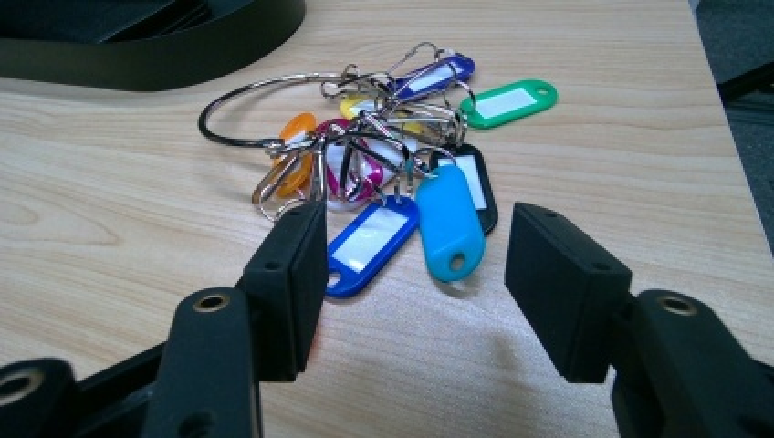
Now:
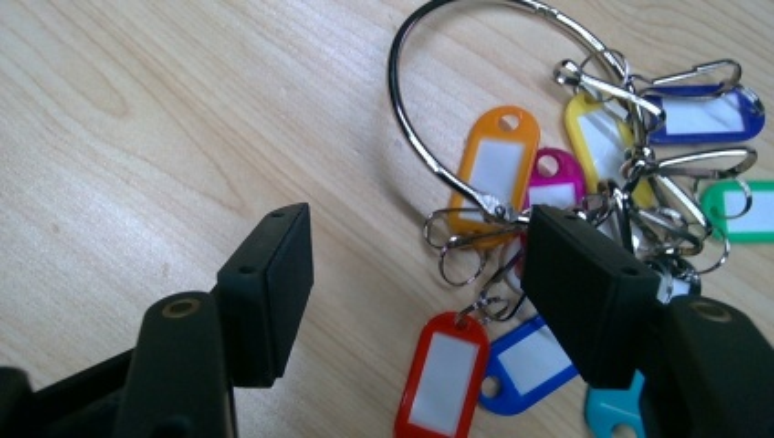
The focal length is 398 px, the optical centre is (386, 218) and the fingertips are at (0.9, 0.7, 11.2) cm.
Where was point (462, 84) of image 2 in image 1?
[269, 125]
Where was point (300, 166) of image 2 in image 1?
[159, 203]
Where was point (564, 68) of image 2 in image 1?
[325, 86]
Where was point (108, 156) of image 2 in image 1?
[19, 247]
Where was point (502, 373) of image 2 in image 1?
[339, 265]
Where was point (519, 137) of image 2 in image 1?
[303, 125]
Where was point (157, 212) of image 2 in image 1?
[50, 266]
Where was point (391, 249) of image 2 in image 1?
[230, 223]
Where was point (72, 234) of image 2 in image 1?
out of view
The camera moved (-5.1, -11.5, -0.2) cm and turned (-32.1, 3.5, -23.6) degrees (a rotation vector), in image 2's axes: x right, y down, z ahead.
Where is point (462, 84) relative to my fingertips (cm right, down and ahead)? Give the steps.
In image 1: (269, 125)
Lens distortion: small
Without the rotation = (269, 125) rotated by (32.1, -3.5, 23.6) degrees = (314, -258)
Disparity in y = -258 - 84 = -342 px
Pixels from centre = -258 - 218 = -476 px
Depth = (focal length * move down - pixels from centre * move ahead) / disparity = (398 * (-11.5) - (-476) * (-0.2)) / (-342) = (-4577 - 95.2) / (-342) = -4672.2 / (-342) = 13.7 cm
Right of the camera = (x - centre x) * depth / focal length = (462 - 386) * 13.7 / 398 = 2.6 cm
Down from the camera = (y - centre y) * depth / focal length = (84 - 218) * 13.7 / 398 = -4.6 cm
Offset = (right, down, depth) - fingertips = (2.6, -4.6, 13.7) - (0.9, 0.7, 11.2) = (1.7, -5.3, 2.5) cm
Between the fingers? no
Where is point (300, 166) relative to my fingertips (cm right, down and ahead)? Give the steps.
In image 1: (159, 203)
Lens distortion: small
Without the rotation = (159, 203) rotated by (32.1, -3.5, 23.6) degrees = (140, -197)
Disparity in y = -197 - 166 = -363 px
Pixels from centre = -197 - 218 = -415 px
Depth = (focal length * move down - pixels from centre * move ahead) / disparity = (398 * (-11.5) - (-415) * (-0.2)) / (-363) = (-4577 - 83) / (-363) = -4660 / (-363) = 12.8 cm
Right of the camera = (x - centre x) * depth / focal length = (300 - 386) * 12.8 / 398 = -2.8 cm
Down from the camera = (y - centre y) * depth / focal length = (166 - 218) * 12.8 / 398 = -1.7 cm
Offset = (right, down, depth) - fingertips = (-2.8, -1.7, 12.8) - (0.9, 0.7, 11.2) = (-3.7, -2.4, 1.6) cm
Between the fingers? no
